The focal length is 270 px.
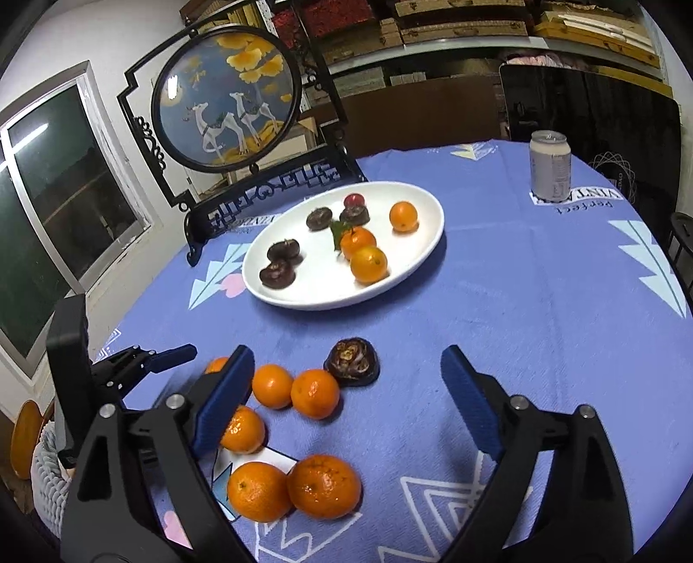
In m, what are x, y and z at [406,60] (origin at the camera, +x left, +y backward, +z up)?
(-0.258, -0.843, 0.919)

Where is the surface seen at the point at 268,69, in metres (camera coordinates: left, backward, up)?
(0.142, -0.360, 0.371)

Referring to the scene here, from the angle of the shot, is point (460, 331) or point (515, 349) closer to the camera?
point (515, 349)

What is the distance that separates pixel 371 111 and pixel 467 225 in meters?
0.969

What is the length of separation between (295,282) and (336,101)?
0.351 metres

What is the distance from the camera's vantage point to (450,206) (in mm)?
346

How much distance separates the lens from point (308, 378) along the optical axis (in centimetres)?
17.9

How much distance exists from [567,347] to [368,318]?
180 millimetres

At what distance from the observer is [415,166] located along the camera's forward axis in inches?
18.98

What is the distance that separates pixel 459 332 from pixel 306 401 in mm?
131

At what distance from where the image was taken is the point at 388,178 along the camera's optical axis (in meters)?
0.475

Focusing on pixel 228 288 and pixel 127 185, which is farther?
pixel 127 185

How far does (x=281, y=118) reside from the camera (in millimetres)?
422

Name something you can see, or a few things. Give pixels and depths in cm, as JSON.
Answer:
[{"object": "grey drink can", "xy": [549, 169], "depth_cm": 25.0}, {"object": "black stand", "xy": [225, 99], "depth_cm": 37.7}]

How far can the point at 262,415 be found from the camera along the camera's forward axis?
0.196 metres

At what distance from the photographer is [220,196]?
488 millimetres

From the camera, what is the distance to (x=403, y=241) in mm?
305

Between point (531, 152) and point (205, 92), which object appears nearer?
point (531, 152)
